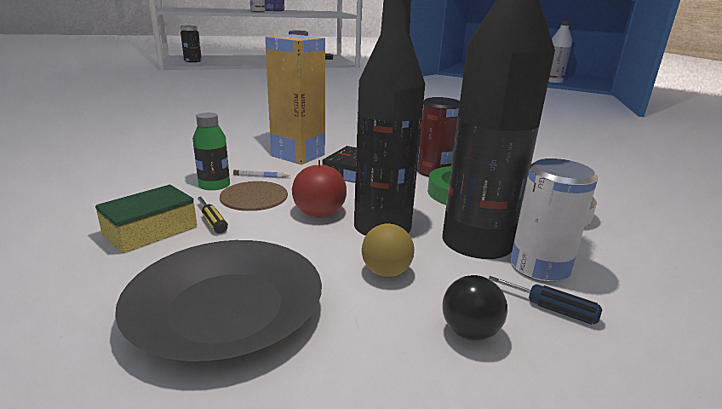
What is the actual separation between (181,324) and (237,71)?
1.351 metres

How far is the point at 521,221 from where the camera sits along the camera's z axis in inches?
19.48

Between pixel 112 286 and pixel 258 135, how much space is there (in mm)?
523

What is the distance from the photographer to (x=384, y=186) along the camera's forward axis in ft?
1.760

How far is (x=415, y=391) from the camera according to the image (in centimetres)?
35.5

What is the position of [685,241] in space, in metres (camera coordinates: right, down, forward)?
(0.423, 0.048, 0.592)

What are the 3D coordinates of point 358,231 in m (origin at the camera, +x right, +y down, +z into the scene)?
(-0.004, 0.034, 0.583)

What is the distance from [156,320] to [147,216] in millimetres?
161

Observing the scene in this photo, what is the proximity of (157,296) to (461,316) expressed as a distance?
0.284 m

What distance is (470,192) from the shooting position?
0.508 metres

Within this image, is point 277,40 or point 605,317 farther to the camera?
point 277,40

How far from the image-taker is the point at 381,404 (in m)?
0.343

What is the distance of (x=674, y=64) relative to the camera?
2215mm

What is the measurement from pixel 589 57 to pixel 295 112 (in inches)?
55.57

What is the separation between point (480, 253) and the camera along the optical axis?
1.744ft

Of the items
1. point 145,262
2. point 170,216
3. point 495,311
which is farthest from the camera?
point 170,216

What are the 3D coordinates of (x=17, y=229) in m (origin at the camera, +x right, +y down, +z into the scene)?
(-0.420, 0.031, 0.556)

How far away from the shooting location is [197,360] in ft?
1.133

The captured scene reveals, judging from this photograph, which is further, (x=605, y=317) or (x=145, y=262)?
(x=145, y=262)

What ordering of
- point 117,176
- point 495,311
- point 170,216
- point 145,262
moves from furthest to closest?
point 117,176 → point 170,216 → point 145,262 → point 495,311

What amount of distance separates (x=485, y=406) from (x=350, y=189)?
0.415m

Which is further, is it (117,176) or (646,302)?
(117,176)

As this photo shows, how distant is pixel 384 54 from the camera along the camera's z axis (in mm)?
488
